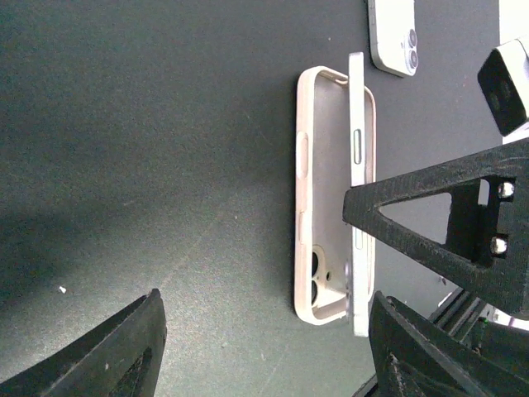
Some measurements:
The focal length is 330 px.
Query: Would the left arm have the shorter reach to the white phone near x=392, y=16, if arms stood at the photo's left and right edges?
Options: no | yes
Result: no
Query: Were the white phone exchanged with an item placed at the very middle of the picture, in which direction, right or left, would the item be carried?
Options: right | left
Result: right
